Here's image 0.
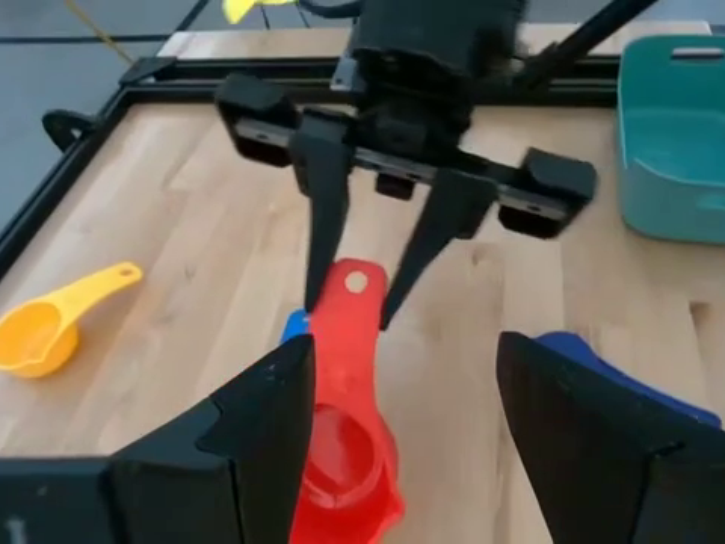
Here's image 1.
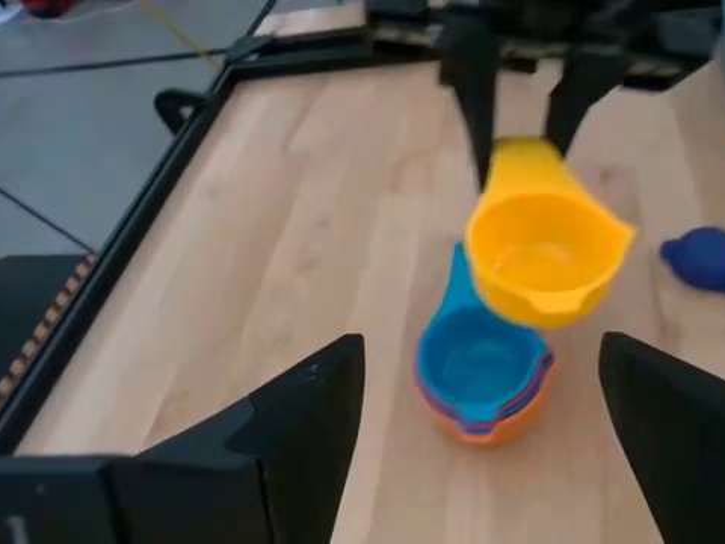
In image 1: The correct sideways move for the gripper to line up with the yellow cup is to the right.
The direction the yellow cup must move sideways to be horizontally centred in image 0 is right.
